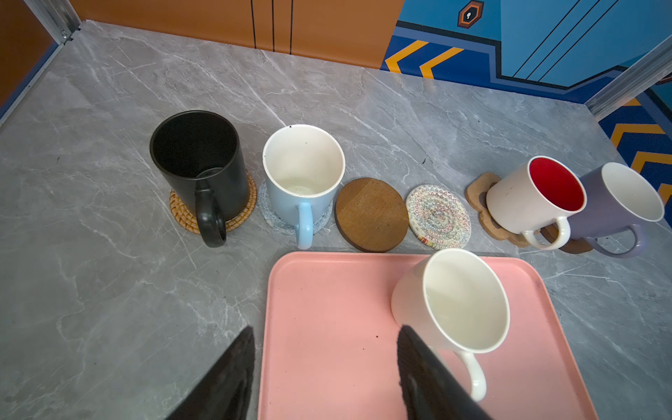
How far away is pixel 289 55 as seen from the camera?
0.48m

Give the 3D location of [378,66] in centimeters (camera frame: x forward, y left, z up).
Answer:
(53.5, -11.6, 29.5)

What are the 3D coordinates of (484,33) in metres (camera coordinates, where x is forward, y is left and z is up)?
(0.482, -0.322, 0.330)

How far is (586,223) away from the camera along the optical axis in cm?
34.7

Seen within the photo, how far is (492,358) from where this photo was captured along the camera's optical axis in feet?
0.94

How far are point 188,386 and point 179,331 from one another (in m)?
0.05

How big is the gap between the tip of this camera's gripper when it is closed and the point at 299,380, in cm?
19.3

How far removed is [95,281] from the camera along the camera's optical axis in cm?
25.4

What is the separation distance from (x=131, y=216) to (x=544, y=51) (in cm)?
81.6

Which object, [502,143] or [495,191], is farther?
[502,143]

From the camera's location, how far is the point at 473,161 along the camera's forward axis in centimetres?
43.6

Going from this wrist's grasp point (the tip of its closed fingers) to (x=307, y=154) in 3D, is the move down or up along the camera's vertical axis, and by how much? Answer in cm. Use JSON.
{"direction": "up", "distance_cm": 10.8}

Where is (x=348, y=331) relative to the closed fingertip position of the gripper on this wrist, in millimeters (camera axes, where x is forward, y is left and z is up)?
(178, -25, -85)

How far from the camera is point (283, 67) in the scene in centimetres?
45.8

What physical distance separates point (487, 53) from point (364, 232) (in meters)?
0.50

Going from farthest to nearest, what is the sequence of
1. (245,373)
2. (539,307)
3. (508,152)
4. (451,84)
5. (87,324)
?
(451,84) → (508,152) → (539,307) → (87,324) → (245,373)

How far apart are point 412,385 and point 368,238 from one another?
23.9 centimetres

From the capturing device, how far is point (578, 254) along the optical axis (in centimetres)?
38.5

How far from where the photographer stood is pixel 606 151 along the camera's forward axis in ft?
1.71

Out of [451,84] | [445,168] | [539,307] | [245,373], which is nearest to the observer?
[245,373]

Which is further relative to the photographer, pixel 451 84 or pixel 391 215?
pixel 451 84

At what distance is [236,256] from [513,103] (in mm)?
659

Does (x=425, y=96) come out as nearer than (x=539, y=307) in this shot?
No

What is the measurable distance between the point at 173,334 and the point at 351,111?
40.4cm

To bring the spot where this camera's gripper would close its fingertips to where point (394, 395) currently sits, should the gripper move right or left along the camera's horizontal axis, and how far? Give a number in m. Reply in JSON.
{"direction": "right", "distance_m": 0.073}

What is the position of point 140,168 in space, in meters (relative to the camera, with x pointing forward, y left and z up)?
(0.319, 0.253, 0.047)

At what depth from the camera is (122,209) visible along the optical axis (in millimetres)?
292
